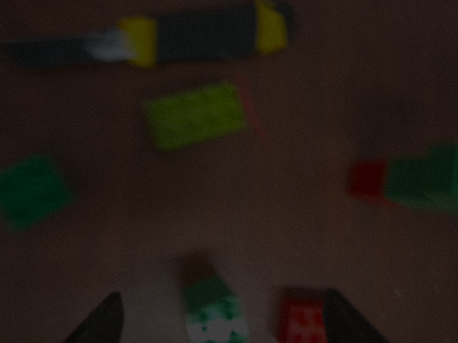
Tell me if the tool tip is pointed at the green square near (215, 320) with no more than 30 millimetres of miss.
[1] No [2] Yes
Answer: [1]
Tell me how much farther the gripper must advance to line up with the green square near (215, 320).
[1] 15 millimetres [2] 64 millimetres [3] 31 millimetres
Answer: [3]
